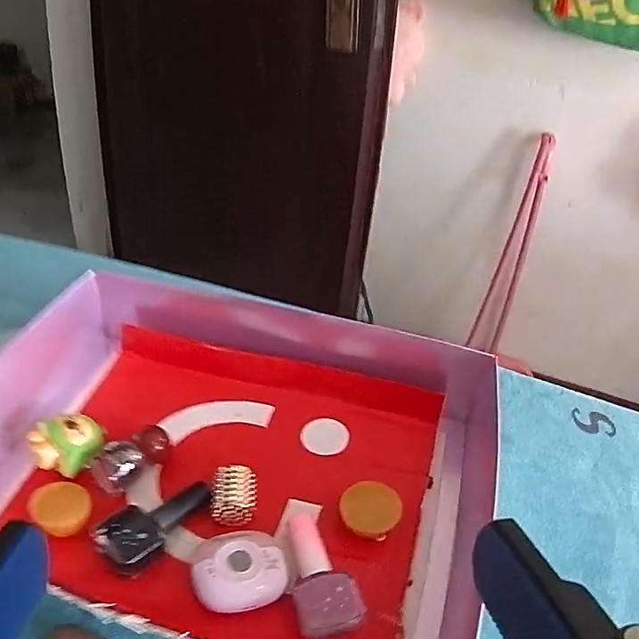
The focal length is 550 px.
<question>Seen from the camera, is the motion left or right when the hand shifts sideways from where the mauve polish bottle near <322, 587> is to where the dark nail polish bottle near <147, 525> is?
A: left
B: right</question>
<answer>A</answer>
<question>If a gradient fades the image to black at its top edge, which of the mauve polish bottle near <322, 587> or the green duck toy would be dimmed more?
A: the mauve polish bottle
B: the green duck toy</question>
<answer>B</answer>
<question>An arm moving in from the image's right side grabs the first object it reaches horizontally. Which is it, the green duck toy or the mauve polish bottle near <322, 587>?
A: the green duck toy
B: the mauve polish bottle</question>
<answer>B</answer>
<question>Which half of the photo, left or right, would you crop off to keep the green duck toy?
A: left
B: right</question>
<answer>B</answer>
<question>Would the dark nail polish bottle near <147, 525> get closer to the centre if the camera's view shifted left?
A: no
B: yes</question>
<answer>B</answer>
